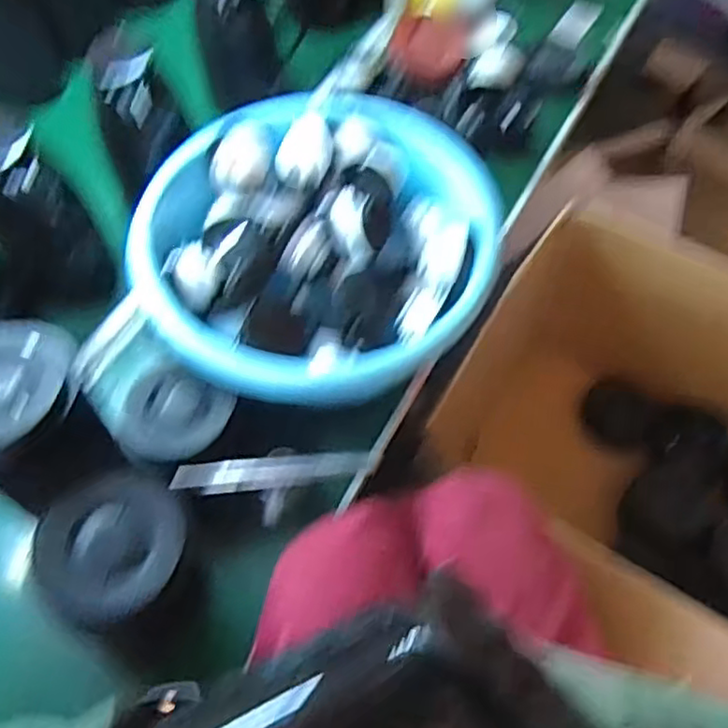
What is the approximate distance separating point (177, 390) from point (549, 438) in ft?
2.281

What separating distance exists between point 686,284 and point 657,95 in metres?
0.664

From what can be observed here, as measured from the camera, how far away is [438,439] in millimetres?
1127

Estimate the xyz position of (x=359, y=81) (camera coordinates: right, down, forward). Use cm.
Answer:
(-0.6, -38.9, 90.4)

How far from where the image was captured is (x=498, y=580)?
21.56 inches

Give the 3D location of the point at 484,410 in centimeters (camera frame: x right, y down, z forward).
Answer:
(20.8, 8.0, 113.7)

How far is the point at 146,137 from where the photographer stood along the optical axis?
27.64 inches

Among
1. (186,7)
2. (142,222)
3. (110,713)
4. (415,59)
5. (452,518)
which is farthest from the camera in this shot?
(415,59)

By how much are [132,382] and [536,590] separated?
1.408 feet

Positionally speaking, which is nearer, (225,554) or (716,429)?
(225,554)

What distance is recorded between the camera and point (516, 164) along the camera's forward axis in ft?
2.965

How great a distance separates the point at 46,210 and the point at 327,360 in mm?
323

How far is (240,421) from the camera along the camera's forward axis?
2.140 ft

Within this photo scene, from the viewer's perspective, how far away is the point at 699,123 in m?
1.586

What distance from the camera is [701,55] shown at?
1.274 meters

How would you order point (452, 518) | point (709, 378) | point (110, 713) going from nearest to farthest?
point (110, 713)
point (452, 518)
point (709, 378)

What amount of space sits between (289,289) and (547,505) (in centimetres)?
63.8

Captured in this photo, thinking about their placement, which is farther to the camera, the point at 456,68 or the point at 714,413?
the point at 714,413

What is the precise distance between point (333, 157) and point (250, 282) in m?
0.167

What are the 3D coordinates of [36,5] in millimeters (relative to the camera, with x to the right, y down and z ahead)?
(-409, -449, 821)

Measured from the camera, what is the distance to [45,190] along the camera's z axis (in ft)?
2.162

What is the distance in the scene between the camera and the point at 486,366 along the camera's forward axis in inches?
44.59

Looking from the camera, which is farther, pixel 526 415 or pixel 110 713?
pixel 526 415
